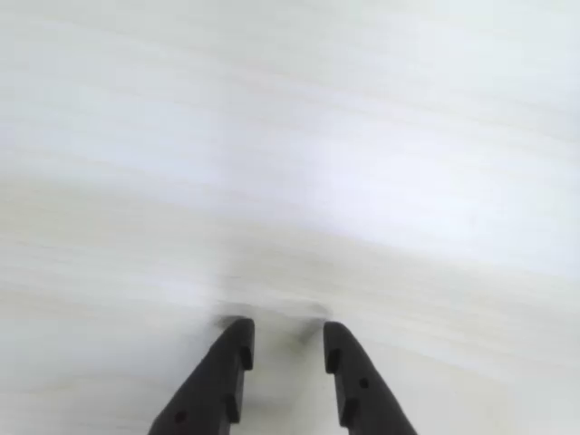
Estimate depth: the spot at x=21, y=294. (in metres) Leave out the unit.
0.123
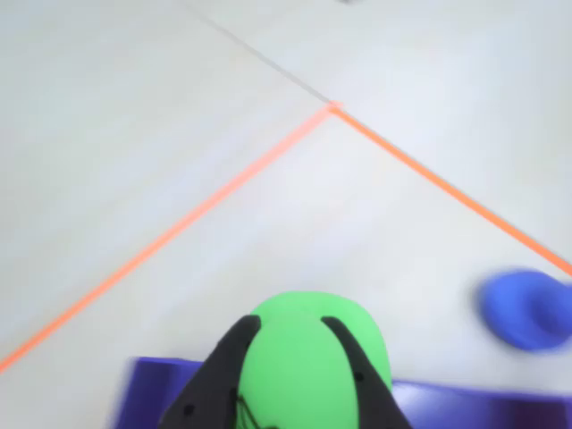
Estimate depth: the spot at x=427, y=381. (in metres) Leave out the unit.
0.198
